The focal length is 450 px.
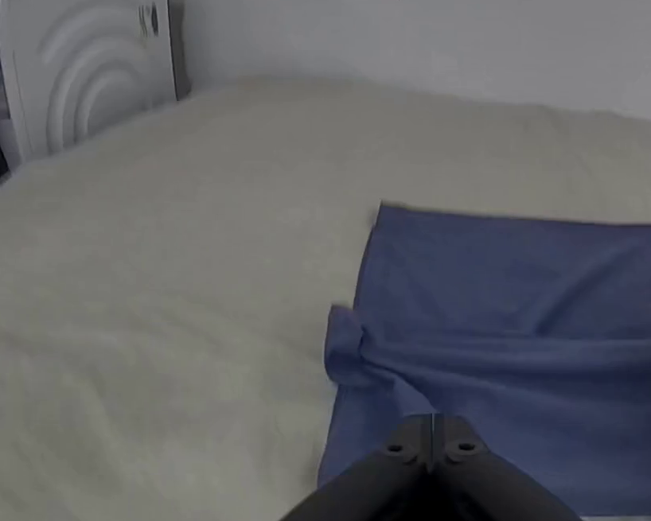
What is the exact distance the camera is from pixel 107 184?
58.2cm

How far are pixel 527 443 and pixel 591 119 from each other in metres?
0.843

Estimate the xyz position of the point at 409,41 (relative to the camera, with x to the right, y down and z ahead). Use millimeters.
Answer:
(198, -562, 1055)

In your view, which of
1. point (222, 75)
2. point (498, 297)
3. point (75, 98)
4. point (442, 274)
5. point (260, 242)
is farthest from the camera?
point (222, 75)

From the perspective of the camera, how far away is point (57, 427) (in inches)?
10.24

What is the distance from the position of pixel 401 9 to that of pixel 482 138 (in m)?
0.552

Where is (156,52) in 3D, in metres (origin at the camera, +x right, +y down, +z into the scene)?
(-0.474, -0.532, 1.084)

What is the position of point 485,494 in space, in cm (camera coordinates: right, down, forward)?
(2.7, 4.4, 7.3)

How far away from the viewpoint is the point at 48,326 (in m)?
0.342

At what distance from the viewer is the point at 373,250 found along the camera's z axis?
1.347 ft

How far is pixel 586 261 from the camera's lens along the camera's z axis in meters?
0.366

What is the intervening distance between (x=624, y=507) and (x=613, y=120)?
905mm

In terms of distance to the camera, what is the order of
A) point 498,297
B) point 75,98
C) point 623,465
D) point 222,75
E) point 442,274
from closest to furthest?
1. point 623,465
2. point 498,297
3. point 442,274
4. point 75,98
5. point 222,75

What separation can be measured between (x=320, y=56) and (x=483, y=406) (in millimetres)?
1106

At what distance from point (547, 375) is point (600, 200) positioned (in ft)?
1.057

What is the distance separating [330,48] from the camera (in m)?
1.130

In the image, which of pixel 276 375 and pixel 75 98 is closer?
pixel 276 375

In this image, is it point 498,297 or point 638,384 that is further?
point 498,297

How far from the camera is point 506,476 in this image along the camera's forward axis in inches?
3.02

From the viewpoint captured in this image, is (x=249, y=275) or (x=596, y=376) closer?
(x=596, y=376)

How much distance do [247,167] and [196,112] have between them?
1.162 feet

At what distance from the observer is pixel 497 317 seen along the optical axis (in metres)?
0.324

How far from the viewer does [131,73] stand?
1013 millimetres
